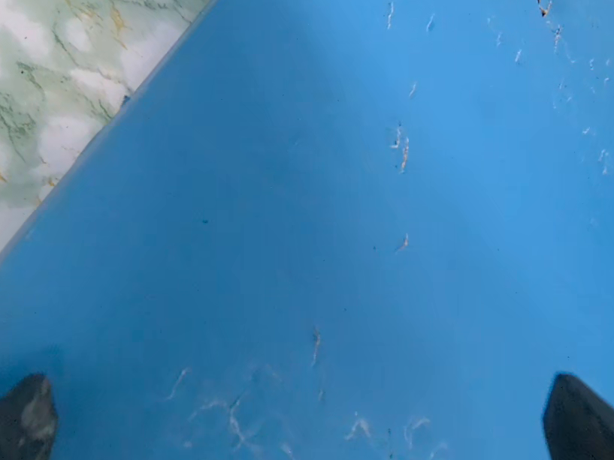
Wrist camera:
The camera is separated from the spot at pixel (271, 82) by 5.7 in.
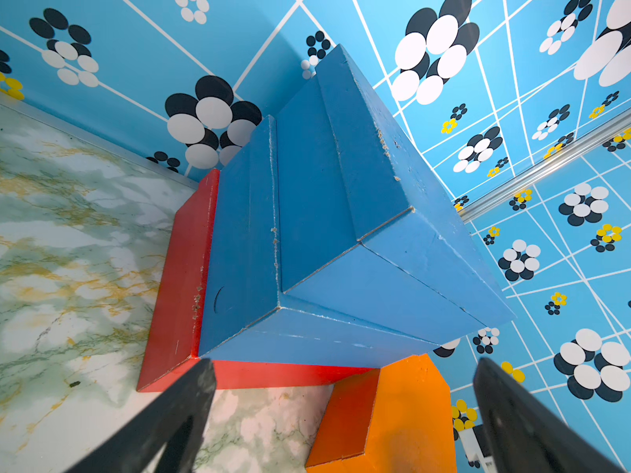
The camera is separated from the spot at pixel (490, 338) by 28.8 in.
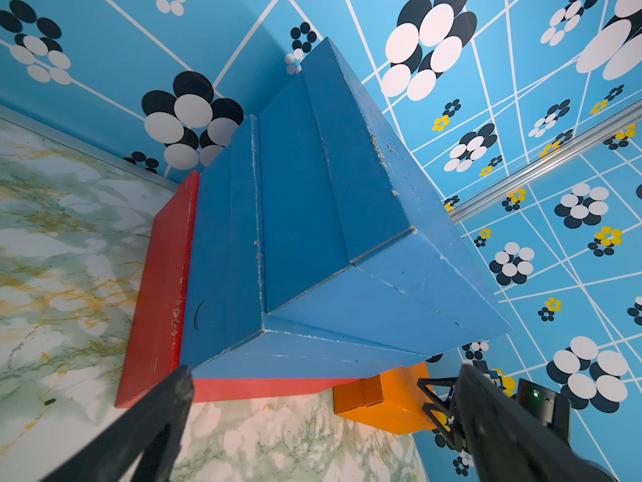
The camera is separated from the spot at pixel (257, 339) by 7.6 in.
